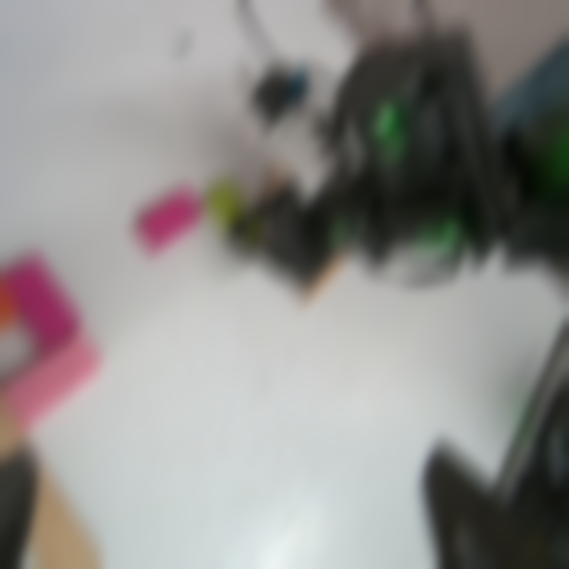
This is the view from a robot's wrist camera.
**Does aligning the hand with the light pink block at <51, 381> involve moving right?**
no

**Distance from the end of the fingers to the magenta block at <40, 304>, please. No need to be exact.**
0.23 m

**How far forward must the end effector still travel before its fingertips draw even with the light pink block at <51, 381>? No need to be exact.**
0.13 m

